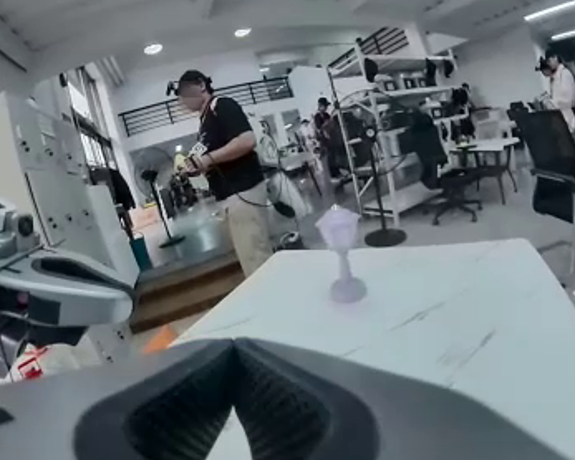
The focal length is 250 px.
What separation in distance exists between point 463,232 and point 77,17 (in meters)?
4.16

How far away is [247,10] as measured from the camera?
2.19m

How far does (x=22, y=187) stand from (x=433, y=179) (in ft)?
11.19

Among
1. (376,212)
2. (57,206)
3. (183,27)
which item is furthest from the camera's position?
(376,212)

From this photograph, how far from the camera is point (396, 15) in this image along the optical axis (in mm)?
3027

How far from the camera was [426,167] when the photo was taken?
103.19 inches

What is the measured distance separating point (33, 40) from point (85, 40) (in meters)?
0.53

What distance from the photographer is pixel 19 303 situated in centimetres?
11.6

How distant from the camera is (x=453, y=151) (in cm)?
272.6

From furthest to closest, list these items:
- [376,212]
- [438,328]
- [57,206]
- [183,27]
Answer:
[376,212]
[183,27]
[57,206]
[438,328]

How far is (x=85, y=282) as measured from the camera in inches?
5.93

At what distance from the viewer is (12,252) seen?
4.98 inches

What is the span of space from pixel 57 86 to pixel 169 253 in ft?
9.22

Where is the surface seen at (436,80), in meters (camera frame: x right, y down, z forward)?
(2.220, -2.064, 3.087)

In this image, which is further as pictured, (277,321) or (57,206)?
(57,206)

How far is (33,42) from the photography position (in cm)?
122.4

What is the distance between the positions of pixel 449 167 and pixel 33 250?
3466mm

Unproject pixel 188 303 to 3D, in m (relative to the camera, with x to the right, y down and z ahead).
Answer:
(-0.825, 0.644, 1.971)

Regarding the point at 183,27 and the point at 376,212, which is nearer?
the point at 183,27

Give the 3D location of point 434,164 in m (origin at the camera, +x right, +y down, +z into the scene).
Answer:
(1.592, -0.667, 2.522)

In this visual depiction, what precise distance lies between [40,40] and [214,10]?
184.4 cm

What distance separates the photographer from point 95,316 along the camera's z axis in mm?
145
